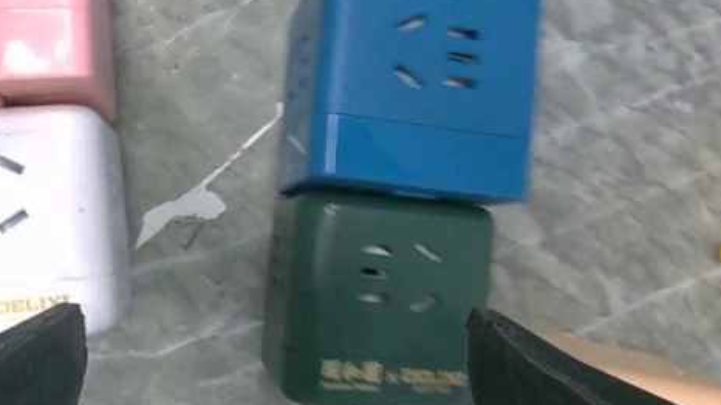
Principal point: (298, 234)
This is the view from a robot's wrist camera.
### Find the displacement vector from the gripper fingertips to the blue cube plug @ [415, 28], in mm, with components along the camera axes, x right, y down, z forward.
(35, -70, 18)

